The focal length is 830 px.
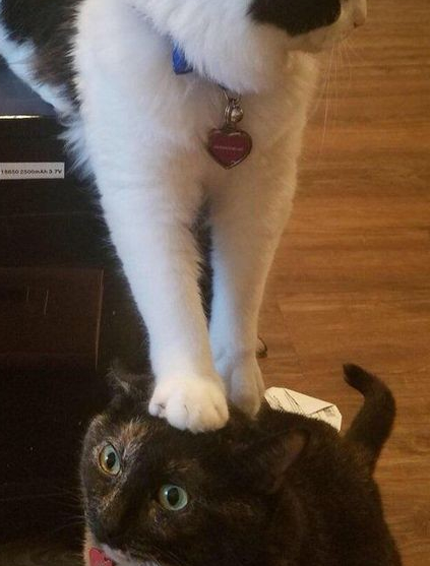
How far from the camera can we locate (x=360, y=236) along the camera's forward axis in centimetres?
180

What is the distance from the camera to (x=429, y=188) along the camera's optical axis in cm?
197

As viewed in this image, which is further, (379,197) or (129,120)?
(379,197)

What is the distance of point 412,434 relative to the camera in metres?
1.38

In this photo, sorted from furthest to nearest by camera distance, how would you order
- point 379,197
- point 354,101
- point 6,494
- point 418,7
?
point 418,7 → point 354,101 → point 379,197 → point 6,494

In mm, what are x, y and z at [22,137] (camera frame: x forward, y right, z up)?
(926, -219, 166)

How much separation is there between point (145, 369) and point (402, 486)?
0.47m

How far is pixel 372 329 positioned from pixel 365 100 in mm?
932

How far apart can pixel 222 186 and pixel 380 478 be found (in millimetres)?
622

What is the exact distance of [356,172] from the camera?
1.99 m

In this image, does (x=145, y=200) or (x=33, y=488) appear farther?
(x=33, y=488)

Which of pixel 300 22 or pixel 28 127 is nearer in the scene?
pixel 300 22

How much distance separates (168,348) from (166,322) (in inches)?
1.0

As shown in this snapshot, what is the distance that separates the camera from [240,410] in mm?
935

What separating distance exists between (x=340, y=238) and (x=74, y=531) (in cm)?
88

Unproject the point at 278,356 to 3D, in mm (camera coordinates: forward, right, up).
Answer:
(1485, 111, -128)

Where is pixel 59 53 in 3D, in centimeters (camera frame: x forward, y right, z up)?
(94, -18, 27)

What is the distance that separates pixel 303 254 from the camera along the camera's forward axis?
5.69 feet

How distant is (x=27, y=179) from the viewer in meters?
0.96

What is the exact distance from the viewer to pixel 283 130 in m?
0.87

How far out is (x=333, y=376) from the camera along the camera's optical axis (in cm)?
146

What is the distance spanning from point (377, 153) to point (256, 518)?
1.40m

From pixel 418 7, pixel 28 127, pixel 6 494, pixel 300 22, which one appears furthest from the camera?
pixel 418 7
